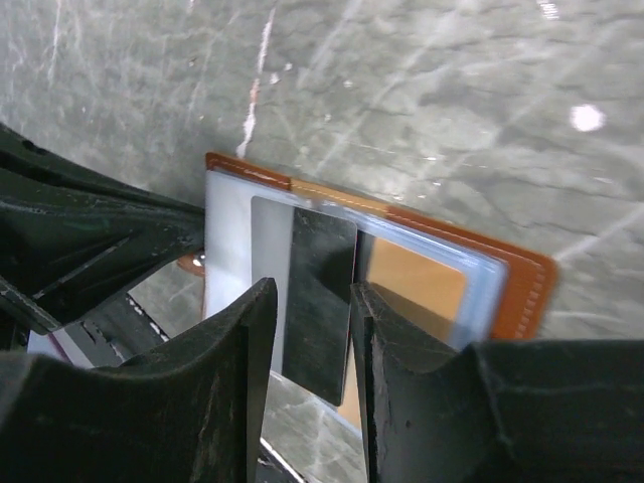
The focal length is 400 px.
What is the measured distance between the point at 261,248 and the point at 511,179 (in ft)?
0.345

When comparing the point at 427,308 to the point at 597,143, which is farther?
the point at 427,308

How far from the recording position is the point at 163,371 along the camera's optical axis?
64mm

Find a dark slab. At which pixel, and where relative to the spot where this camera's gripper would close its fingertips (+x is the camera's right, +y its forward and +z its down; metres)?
[317, 302], offset (-0.002, 0.016, 0.010)

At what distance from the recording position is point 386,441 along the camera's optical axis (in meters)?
0.074

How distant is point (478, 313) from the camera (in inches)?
5.04

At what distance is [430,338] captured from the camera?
0.087 m

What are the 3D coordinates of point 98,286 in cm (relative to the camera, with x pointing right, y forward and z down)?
(-10.6, 18.0, 2.2)

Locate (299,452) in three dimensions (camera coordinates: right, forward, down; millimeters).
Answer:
(-17, 221, 120)

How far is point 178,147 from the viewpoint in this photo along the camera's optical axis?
0.211 metres

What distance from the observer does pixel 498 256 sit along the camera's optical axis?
12.5cm

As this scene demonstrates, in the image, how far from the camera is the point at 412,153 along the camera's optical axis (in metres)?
0.135

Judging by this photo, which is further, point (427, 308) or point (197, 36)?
point (197, 36)

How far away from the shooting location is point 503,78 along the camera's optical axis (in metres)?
0.112

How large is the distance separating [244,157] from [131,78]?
96mm

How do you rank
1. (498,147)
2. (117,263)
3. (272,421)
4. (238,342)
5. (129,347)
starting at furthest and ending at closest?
1. (129,347)
2. (272,421)
3. (117,263)
4. (498,147)
5. (238,342)

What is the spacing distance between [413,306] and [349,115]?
7.3 centimetres

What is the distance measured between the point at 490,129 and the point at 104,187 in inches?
6.07
